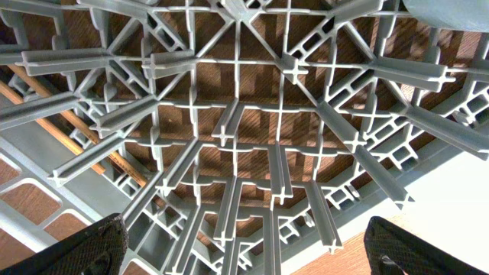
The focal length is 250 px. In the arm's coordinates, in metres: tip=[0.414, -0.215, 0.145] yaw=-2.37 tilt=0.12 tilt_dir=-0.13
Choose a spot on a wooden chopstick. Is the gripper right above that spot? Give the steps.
Wooden chopstick: pixel (72, 118)
Going straight down, the gripper lands at: (255, 121)
Gap right in the image ≈ -0.166 m
Gap up in the image ≈ 0.006 m
Image right, in the arm's axes = (cos(yaw), sin(yaw)) = (cos(-2.37), sin(-2.37)) = (-0.717, -0.697)
Image up, in the arm's axes = (-sin(yaw), cos(yaw)) = (0.697, -0.717)
Move = gap right × image right + gap up × image up = -0.166 × (-0.717, -0.697) + 0.006 × (0.697, -0.717) = (0.123, 0.111) m
Goal = tip + move = (0.414, -0.215) + (0.123, 0.111) = (0.537, -0.104) m
Length of the move = √(0.123² + 0.111²) = 0.166 m
Lined up (within 0.02 m)? 0.166 ≥ 0.02, so no
